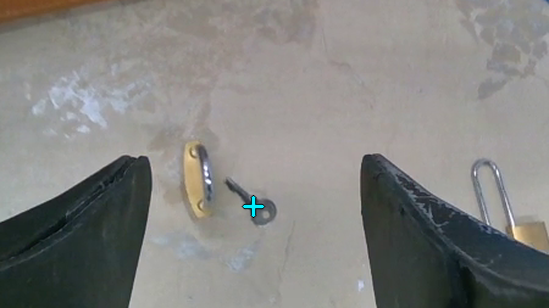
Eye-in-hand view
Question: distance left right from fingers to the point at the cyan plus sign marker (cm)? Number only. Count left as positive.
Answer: 1.2

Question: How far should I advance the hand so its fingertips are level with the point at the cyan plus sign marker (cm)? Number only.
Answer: 9.9

